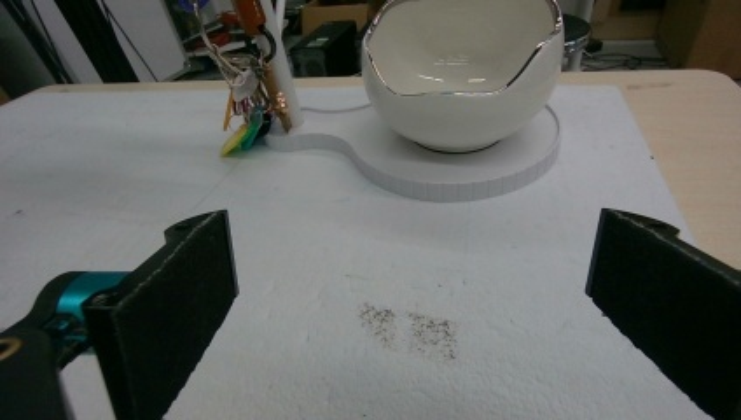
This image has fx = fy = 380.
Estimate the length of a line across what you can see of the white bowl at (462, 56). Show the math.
True size: about 12.1 cm
Opposite edges: (364, 76), (556, 76)
Size in the image = 556 - 364 = 192 px
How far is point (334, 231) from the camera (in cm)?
25.1
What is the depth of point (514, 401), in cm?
15.7
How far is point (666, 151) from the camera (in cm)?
28.8
